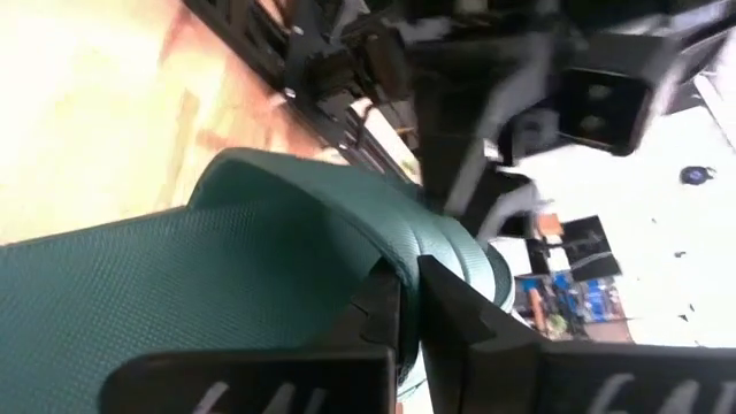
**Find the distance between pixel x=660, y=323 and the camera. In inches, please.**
approximately 160.9 inches

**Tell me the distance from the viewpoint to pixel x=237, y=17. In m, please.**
approximately 0.365 metres

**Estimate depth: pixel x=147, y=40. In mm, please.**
approximately 290 millimetres

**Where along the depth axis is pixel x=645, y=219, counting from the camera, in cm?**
approximately 451.7 centimetres

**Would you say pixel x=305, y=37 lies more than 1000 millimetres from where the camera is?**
no

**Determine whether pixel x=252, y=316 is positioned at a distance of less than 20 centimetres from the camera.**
yes

